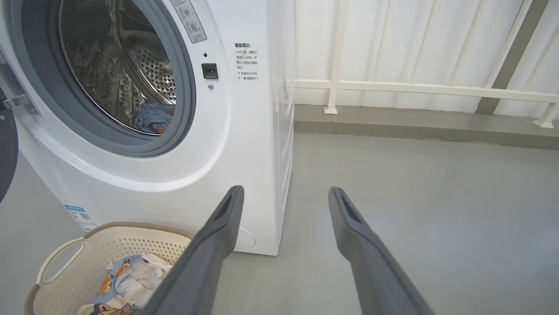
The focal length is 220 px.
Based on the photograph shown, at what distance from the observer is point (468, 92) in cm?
99.6

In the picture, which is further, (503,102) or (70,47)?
(503,102)

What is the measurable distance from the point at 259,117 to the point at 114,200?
426mm

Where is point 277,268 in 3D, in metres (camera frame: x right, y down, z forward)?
(-0.001, 0.275, 0.527)

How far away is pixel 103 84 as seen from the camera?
55.4cm

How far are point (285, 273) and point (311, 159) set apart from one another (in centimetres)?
49.5

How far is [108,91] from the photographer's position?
56.2 centimetres

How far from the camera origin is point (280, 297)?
18.50 inches

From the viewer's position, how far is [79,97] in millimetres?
437

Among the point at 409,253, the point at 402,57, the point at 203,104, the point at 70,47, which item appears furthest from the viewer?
the point at 402,57

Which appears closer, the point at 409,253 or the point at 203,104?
the point at 203,104

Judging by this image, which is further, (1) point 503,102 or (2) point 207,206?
(1) point 503,102

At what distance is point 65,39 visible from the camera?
15.74 inches

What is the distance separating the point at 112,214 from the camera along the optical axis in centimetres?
53.1

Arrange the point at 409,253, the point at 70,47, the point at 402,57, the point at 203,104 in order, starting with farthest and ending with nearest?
the point at 402,57 > the point at 409,253 > the point at 70,47 > the point at 203,104

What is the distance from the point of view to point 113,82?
584mm

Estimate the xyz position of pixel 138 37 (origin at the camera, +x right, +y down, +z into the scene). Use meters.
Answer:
(-0.405, -0.344, 0.608)

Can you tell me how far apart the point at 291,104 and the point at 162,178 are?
34.7 centimetres

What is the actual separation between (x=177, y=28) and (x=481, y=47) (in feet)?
4.12

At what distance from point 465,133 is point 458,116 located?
16.3 cm

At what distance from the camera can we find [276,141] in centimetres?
36.9

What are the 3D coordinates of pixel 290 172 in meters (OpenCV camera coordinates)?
(0.044, 0.058, 0.767)

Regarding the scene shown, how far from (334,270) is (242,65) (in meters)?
0.49
